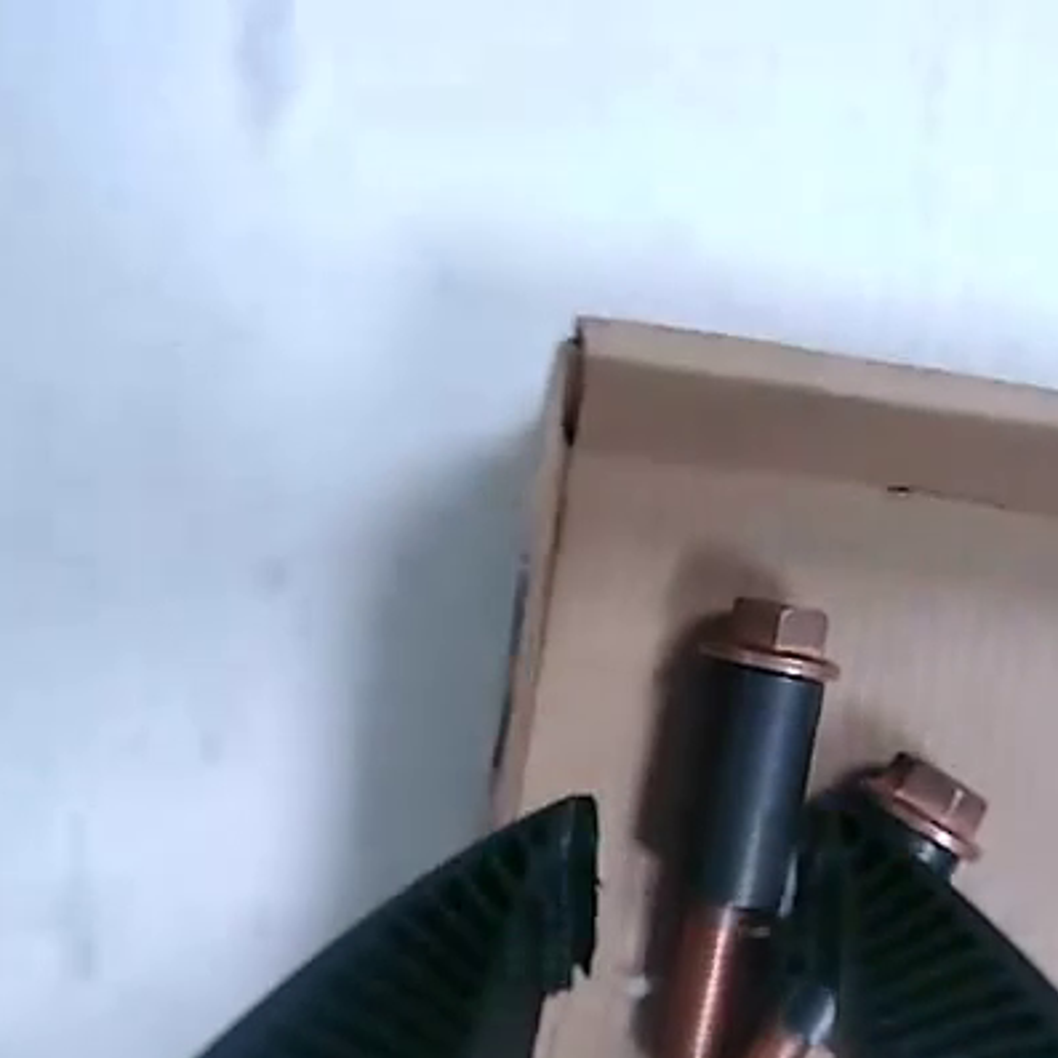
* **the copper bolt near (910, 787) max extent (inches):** 0.7
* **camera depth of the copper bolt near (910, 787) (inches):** 7.1
